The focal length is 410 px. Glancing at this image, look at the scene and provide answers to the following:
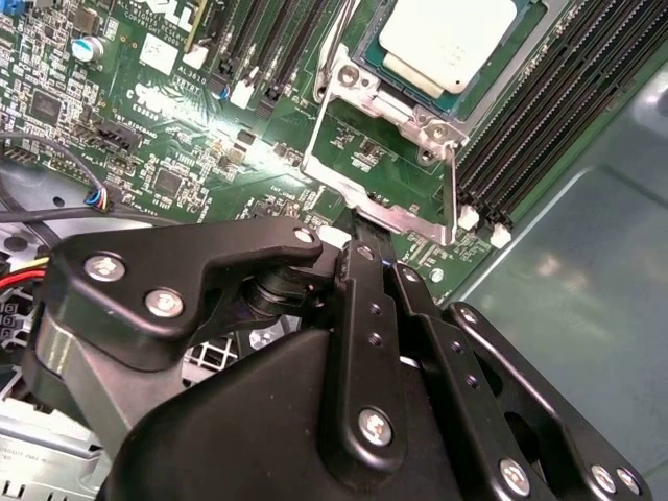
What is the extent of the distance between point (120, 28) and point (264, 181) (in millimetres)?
84

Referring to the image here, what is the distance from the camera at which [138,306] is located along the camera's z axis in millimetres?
67

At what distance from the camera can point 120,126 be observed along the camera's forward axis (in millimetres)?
184

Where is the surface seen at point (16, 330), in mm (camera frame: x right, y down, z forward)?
(-150, 39, 193)

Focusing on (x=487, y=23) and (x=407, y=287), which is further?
(x=487, y=23)

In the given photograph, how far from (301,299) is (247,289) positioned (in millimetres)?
15

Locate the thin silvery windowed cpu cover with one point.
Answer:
[403, 216]

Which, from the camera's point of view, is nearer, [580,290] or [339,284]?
[339,284]

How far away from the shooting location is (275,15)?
0.160 m

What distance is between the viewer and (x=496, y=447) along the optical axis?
2.77 inches

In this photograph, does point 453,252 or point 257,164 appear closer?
point 257,164

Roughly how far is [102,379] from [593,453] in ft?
0.316

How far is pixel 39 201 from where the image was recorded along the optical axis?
215 millimetres

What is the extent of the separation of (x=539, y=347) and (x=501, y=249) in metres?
0.060

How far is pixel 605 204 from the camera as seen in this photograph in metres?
0.173

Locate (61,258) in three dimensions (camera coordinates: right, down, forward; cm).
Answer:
(-4.5, 0.2, 6.8)

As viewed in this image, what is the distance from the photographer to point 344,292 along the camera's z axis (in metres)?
0.099

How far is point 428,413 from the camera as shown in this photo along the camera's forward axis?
3.23 inches
